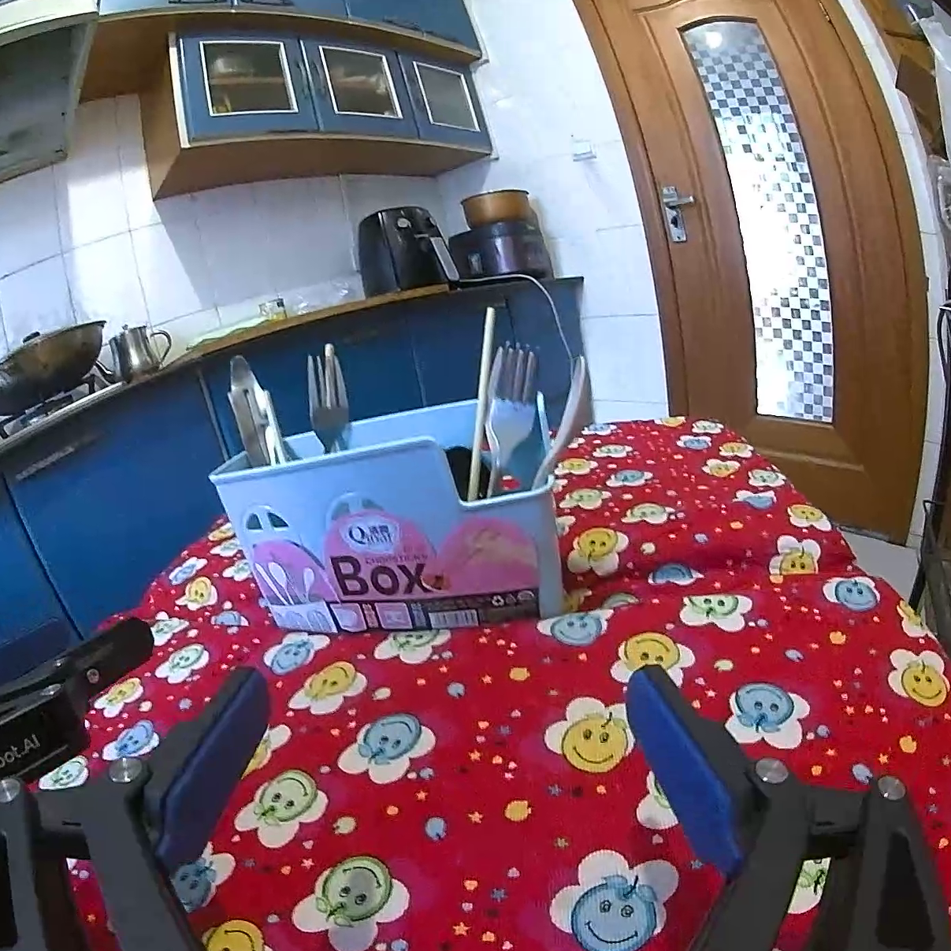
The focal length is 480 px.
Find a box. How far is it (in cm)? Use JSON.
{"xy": [354, 540], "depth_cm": 24.8}
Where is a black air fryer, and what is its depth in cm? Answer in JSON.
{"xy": [403, 251], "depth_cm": 114.7}
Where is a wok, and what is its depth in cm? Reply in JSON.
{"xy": [52, 362], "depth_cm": 62.3}
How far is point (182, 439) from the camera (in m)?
0.708
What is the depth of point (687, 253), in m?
1.118
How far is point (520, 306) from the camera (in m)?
1.243
